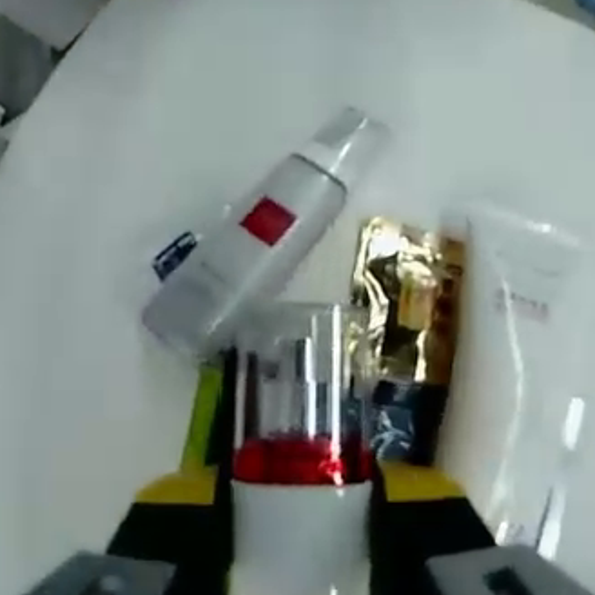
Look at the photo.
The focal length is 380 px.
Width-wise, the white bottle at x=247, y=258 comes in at 2.9 cm.
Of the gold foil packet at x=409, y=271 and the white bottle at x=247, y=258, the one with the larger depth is the gold foil packet.
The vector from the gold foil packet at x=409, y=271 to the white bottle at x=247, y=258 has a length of 6.7 cm.
